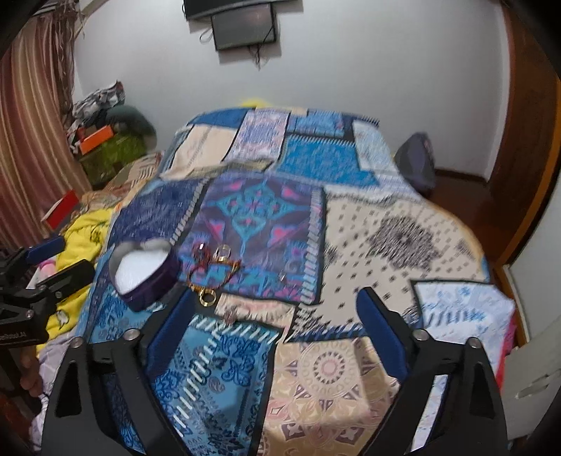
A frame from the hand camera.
I want to know how far the surface at 314,403 is from the camera.
A. 14 cm B. 7 cm C. 5 cm D. 10 cm
A. 14 cm
Is the camera closer to the surface at 214,87 than to the surface at 313,389?
A. Yes B. No
B. No
How far off is the surface at 455,195 from whoever took this picture?
A. 245 cm B. 121 cm
B. 121 cm
As seen in the photo, which lies farther from the camera: the surface at 187,254 or the surface at 292,400?
A. the surface at 292,400 B. the surface at 187,254
B. the surface at 187,254
I'd like to know the distance between the surface at 187,254 and the surface at 313,389.
A. 11 cm B. 23 cm
B. 23 cm
What depth would a depth sensor at the camera report for the surface at 136,140?
A. 142 cm B. 635 cm C. 301 cm D. 67 cm
A. 142 cm
